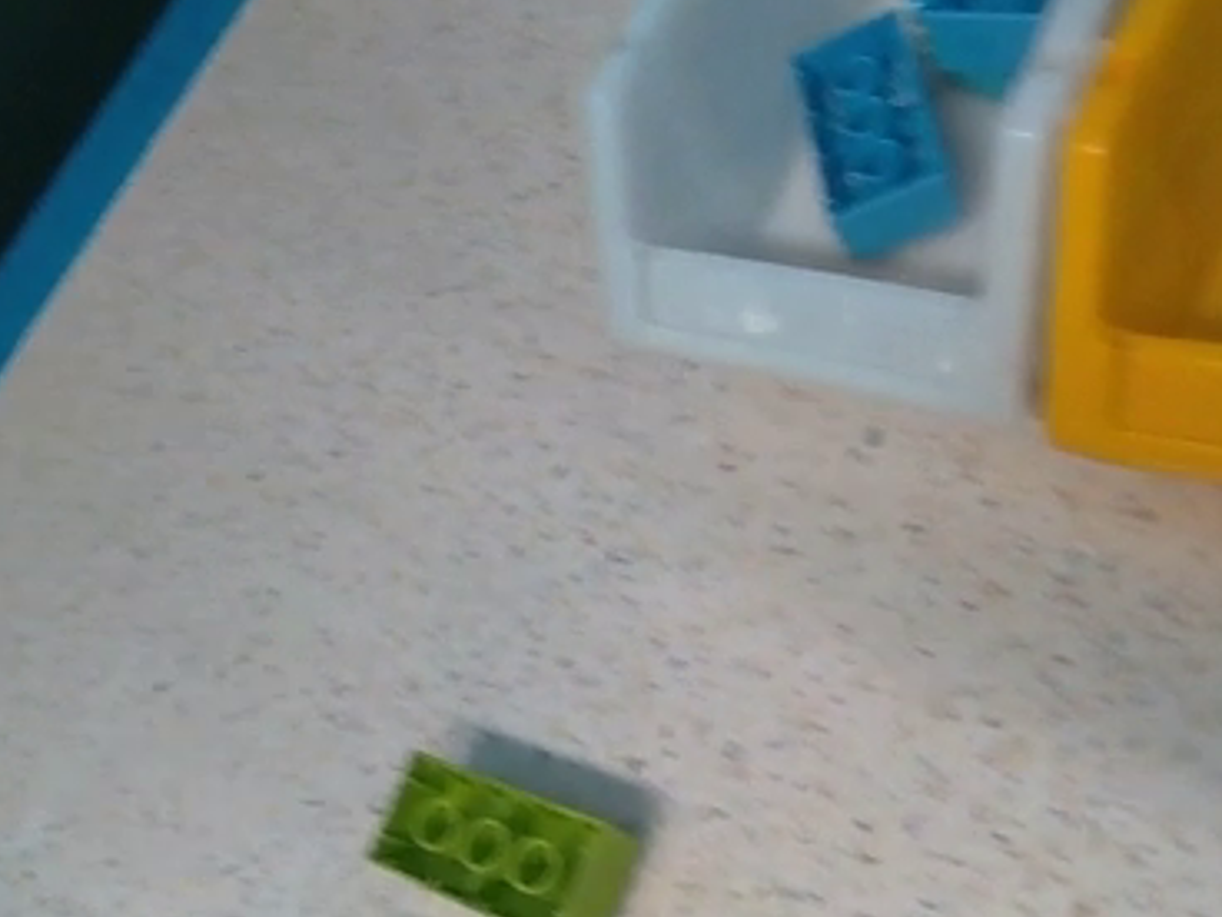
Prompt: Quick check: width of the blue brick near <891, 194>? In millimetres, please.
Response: About 33 mm.

